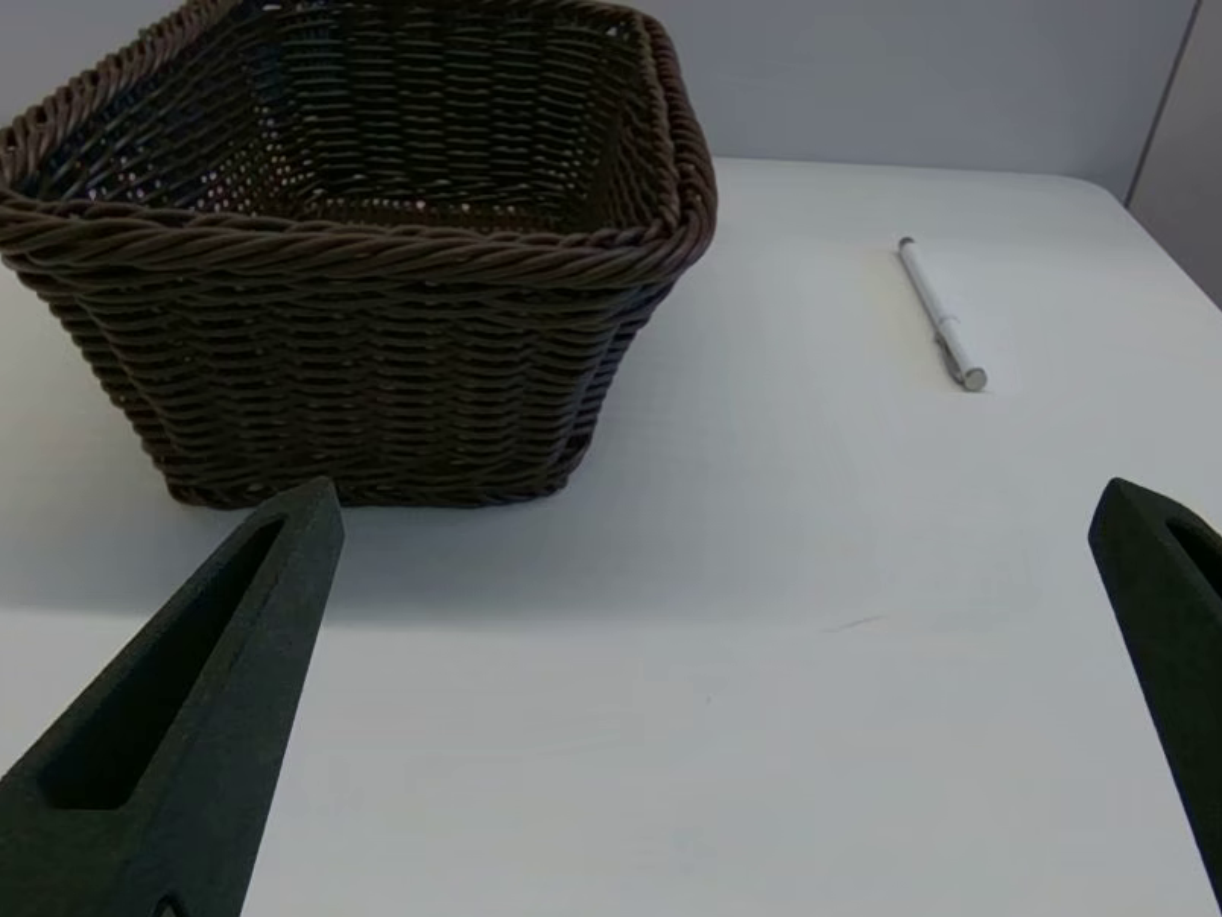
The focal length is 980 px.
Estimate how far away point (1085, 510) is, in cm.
34.5
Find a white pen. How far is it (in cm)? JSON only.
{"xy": [967, 374], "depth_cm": 41.1}
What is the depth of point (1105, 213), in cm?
57.1
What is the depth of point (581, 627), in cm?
29.1
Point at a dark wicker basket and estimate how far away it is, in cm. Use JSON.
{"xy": [231, 230], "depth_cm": 24.2}
